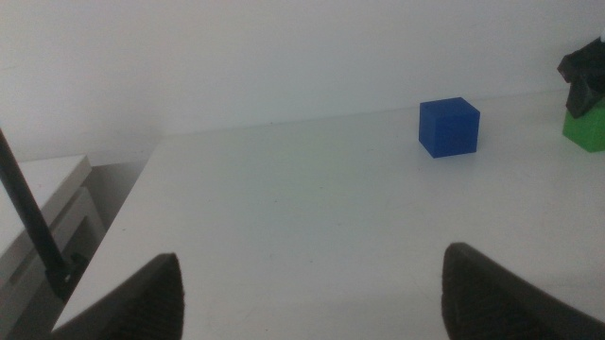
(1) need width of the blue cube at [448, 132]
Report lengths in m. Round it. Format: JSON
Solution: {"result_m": 0.07}
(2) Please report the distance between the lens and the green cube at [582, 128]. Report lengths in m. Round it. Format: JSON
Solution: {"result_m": 0.48}
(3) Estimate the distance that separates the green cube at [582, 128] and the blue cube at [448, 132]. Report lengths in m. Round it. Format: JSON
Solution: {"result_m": 0.15}
